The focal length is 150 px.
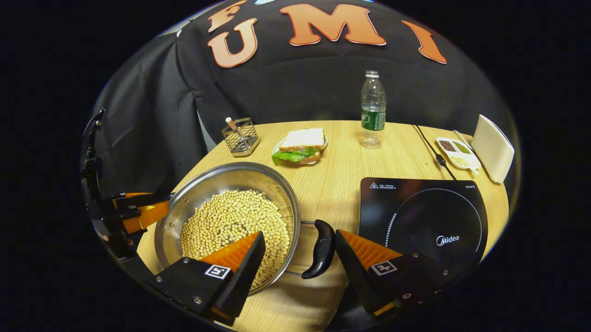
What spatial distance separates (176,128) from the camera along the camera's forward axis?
21.59 inches

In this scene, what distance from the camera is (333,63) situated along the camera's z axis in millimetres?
386

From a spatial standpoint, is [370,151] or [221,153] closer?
[370,151]

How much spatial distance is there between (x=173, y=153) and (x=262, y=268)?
826 millimetres

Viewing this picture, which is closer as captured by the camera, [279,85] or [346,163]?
[346,163]

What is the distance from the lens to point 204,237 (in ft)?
0.639

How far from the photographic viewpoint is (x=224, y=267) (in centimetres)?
6.7

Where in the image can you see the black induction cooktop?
[425, 221]

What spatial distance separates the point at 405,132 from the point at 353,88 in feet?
0.880

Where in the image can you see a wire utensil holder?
[239,136]

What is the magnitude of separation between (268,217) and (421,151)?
0.428m

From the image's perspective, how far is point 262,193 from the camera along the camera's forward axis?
26.0 cm

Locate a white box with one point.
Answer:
[494, 147]

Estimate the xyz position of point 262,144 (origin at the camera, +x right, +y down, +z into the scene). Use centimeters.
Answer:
(-11.6, -9.7, 48.2)

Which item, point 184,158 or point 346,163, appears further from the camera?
point 184,158

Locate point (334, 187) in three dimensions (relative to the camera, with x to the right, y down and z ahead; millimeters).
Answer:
(76, 41, 282)

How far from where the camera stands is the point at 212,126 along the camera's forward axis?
2.294ft

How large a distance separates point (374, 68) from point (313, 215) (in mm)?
575

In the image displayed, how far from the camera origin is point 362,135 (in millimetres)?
349

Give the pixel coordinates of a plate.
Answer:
[325, 143]

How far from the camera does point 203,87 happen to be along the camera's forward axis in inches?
20.41

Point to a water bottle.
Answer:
(372, 110)

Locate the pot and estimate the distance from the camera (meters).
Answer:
[221,177], 0.257 meters
